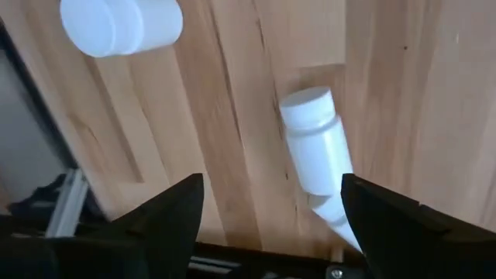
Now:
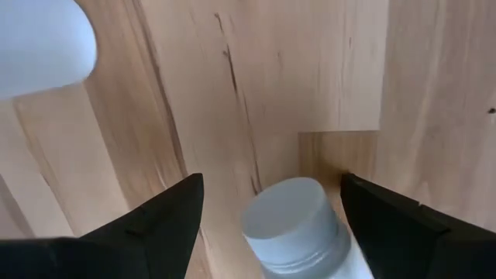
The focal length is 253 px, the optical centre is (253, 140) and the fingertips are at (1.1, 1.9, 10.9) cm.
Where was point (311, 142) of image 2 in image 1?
[307, 72]
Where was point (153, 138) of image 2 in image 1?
[214, 81]
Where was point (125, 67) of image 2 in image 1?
[198, 34]
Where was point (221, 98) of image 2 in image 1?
[254, 52]
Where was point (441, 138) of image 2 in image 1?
[380, 66]
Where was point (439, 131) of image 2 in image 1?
[378, 62]
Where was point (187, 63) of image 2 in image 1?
[235, 30]
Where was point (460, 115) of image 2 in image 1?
[389, 51]
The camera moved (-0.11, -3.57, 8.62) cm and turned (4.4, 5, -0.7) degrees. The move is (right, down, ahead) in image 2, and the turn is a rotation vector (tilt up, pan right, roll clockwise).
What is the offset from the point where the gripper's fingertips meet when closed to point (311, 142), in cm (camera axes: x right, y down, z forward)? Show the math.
In image 1: (307, 72)
Lens distortion: small
With the camera's turn undone = (307, 72) rotated by (-4.4, -5, 0.7) degrees = (284, 94)
Disparity in y = 94 - 142 = -48 px
Pixels from centre = 94 - 140 = -46 px
Depth = (focal length · move down - pixels from centre · move ahead) / disparity = (253 · (-3.57) - (-46) · 8.62) / (-48) = (-903.21 - (-396.52)) / (-48) = -506.69 / (-48) = 10.6 cm
Right of the camera = (x - centre x) · depth / focal length = (311 - 253) · 10.6 / 253 = 2.4 cm
Down from the camera = (y - centre y) · depth / focal length = (142 - 140) · 10.6 / 253 = 0.1 cm
Offset = (right, down, depth) - fingertips = (2.4, 0.1, 10.6) - (1.1, 1.9, 10.9) = (1.3, -1.8, -0.3) cm
If I closed now, would that point be between the fingertips? no
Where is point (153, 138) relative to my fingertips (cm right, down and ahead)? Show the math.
In image 1: (214, 81)
Lens distortion: small
With the camera's turn undone = (214, 81) rotated by (-4.4, -5, 0.7) degrees = (192, 100)
Disparity in x = 192 - 153 = 39 px
Pixels from centre = 192 - 253 = -61 px
Depth = (focal length · move right - pixels from centre · move ahead) / disparity = (253 · (-0.11) - (-61) · 8.62) / 39 = (-27.83 - (-525.82)) / 39 = 497.99 / 39 = 12.8 cm
Right of the camera = (x - centre x) · depth / focal length = (153 - 253) · 12.8 / 253 = -5.1 cm
Down from the camera = (y - centre y) · depth / focal length = (138 - 140) · 12.8 / 253 = -0.1 cm
Offset = (right, down, depth) - fingertips = (-5.1, -0.1, 12.8) - (1.1, 1.9, 10.9) = (-6.2, -2.0, 1.9) cm
If I closed now, would that point be between the fingertips? no
